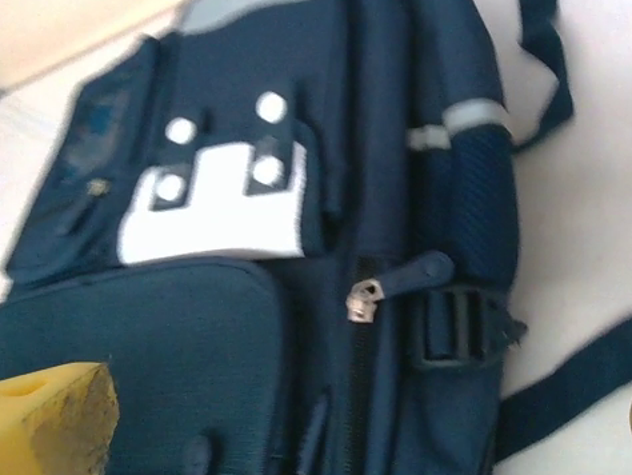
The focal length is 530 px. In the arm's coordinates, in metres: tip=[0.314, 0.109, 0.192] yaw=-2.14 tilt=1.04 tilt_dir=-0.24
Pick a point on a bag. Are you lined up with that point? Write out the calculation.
Bag: at (208, 338)
Spot straight below the gripper: (563, 444)
Gap right in the picture: about -0.116 m
Gap up in the picture: about 0.038 m
Picture right, in the arm's axes = (cos(yaw), sin(yaw)) = (cos(-2.14), sin(-2.14)) = (-0.539, -0.842)
Picture up, in the arm's axes = (-sin(yaw), cos(yaw)) = (0.842, -0.539)
Move = gap right * picture right + gap up * picture up = -0.116 * (-0.539, -0.842) + 0.038 * (0.842, -0.539) = (0.095, 0.077) m
Goal = tip + move = (0.314, 0.109) + (0.095, 0.077) = (0.409, 0.186) m
Length of the move = sqrt(0.095^2 + 0.077^2) = 0.122 m
Lined up (within 0.02 m)? 0.122 >= 0.02, so no
